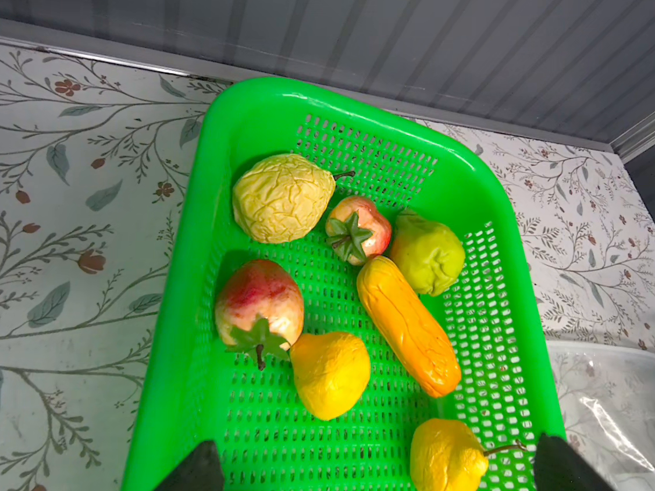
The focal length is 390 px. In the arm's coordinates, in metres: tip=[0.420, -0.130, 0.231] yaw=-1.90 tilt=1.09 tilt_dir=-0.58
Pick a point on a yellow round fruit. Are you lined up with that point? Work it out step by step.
Yellow round fruit: pixel (330, 358)
Spot straight below the gripper: (231, 489)
Offset right in the image ≈ 0.043 m
Offset up in the image ≈ 0.070 m
Image right, in the arm's axes = (cos(yaw), sin(yaw)) = (cos(-1.90), sin(-1.90)) = (-0.323, -0.946)
Image up, in the arm's axes = (-sin(yaw), cos(yaw)) = (0.946, -0.323)
Move = offset right × image right + offset up × image up = 0.043 × (-0.323, -0.946) + 0.070 × (0.946, -0.323) = (0.052, -0.063) m
Target = tip + move = (0.420, -0.130) + (0.052, -0.063) = (0.472, -0.193) m
Length of the move = √(0.052² + (-0.063)²) = 0.082 m
Lined up (within 0.02 m)? 0.082 ≥ 0.02, so no
